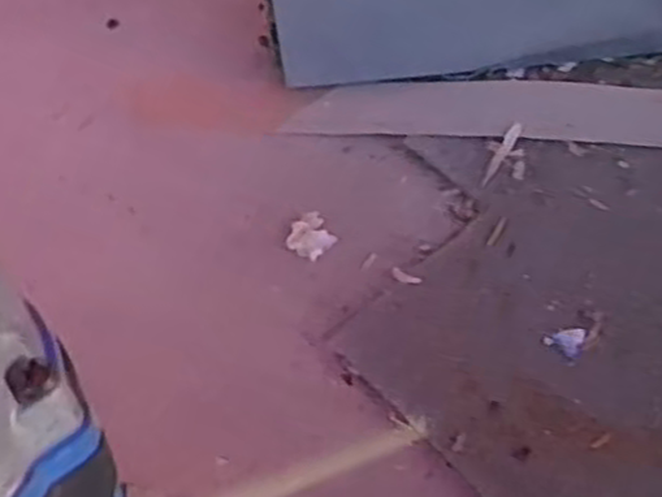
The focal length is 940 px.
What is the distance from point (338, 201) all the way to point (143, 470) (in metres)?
0.30

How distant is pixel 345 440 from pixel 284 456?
0.160 ft

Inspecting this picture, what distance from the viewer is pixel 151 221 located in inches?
34.21

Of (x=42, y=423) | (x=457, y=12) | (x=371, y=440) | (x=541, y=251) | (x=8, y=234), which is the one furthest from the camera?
(x=457, y=12)

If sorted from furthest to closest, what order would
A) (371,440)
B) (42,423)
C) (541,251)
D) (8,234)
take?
(8,234) → (541,251) → (371,440) → (42,423)

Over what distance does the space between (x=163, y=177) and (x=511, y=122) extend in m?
0.34

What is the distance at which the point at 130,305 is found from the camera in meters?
0.83

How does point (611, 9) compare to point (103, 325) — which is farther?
point (611, 9)

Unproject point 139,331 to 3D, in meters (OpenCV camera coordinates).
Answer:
(-0.166, 0.072, 0.815)

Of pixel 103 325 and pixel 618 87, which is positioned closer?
pixel 103 325

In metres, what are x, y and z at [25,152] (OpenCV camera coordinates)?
(-0.310, -0.097, 0.957)

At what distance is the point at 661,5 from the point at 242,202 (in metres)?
0.48

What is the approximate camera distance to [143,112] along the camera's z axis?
972mm

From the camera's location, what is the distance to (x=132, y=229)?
869 millimetres

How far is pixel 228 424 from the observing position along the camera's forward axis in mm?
749

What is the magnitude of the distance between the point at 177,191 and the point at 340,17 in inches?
11.52

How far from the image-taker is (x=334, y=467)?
72.4 centimetres

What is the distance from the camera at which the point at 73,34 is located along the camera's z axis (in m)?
1.07

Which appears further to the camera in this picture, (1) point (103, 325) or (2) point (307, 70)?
(2) point (307, 70)

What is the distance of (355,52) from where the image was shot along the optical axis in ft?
3.25

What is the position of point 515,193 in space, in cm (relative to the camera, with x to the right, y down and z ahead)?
(16.9, -5.1, 85.7)

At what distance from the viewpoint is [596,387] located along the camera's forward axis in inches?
28.52

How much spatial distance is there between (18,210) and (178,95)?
20.0 centimetres
